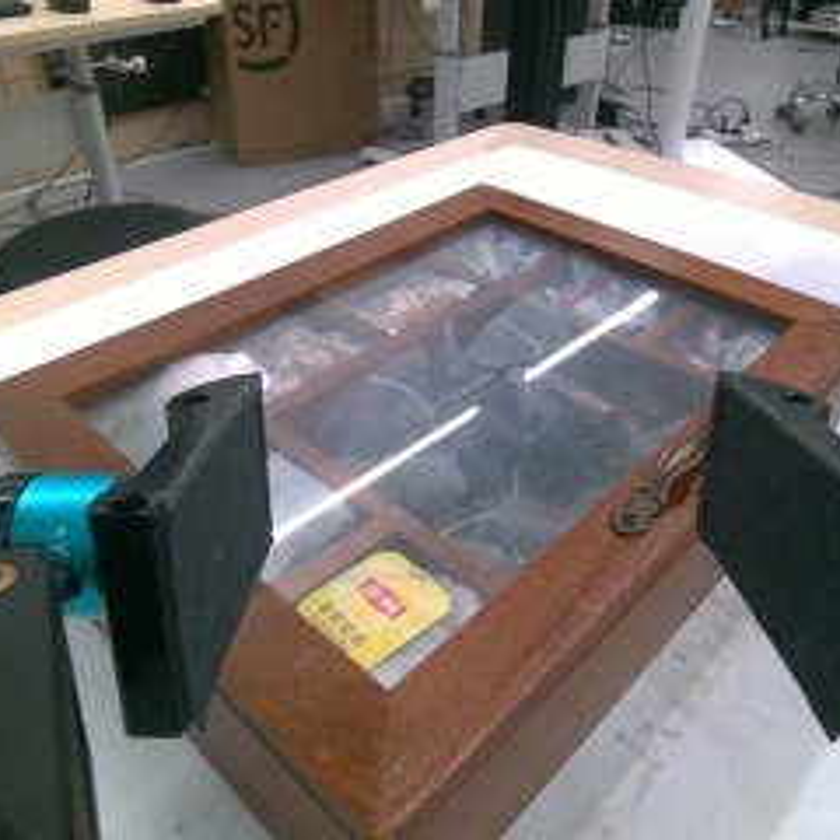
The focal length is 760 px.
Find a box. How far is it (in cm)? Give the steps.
Pixel: (292, 47)
Opposite edges: (212, 83), (377, 77)
Size in the image = √((377 − 212)² + (83 − 77)²) = 165 px
True size ≈ 56.8 cm
Distance = focal length × true size / size in the image = 760 × 56.8 / 165 = 261.6 cm
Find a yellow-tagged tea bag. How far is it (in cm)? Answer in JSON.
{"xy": [379, 603], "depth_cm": 18.7}
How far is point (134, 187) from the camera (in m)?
2.446
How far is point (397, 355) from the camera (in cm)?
28.1
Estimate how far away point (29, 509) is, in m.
0.085
